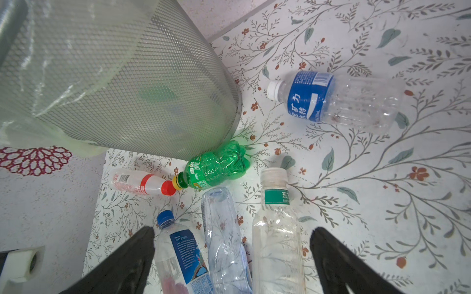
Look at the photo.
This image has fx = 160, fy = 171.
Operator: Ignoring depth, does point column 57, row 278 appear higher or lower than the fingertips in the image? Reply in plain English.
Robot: In the image, point column 57, row 278 appears lower than the fingertips.
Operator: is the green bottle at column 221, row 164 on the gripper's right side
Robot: No
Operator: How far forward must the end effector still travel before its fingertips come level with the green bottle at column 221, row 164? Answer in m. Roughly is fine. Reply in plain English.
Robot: The approach-axis offset between the TCP and the green bottle at column 221, row 164 is 0.17 m.
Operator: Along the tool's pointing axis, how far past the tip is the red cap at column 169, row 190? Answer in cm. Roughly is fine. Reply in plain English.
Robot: The gripper's remaining advance to be level with the red cap at column 169, row 190 is 23 cm.
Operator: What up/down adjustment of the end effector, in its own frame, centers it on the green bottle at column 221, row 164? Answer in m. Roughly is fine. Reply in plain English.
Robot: The gripper's vertical error to the green bottle at column 221, row 164, expressed in its own frame, is 0.06 m down.
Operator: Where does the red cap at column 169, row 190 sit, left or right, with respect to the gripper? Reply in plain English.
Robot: With respect to the fingers, the red cap at column 169, row 190 is located on the left.
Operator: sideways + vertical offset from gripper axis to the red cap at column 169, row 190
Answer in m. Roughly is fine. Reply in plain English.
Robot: Aligning the claw with the red cap at column 169, row 190 in gripper coordinates takes 0.15 m left and 0.17 m down.
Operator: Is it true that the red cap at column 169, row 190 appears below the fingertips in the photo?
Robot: No.
